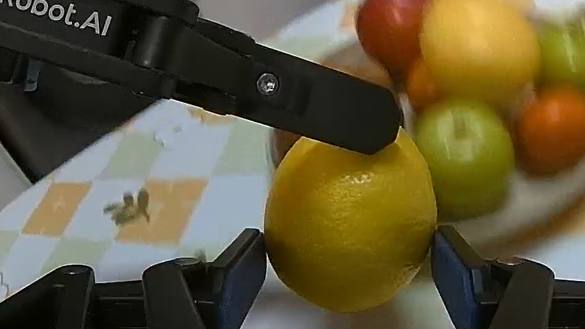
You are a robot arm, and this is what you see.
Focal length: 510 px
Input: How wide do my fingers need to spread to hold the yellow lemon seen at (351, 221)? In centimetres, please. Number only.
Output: 4.6
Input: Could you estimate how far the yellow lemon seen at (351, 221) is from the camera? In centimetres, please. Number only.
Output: 12.3
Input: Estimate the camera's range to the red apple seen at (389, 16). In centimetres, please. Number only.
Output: 29.9
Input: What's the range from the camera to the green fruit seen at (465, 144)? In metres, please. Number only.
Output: 0.215
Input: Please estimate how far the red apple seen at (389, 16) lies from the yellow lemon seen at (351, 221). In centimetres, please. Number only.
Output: 19.6
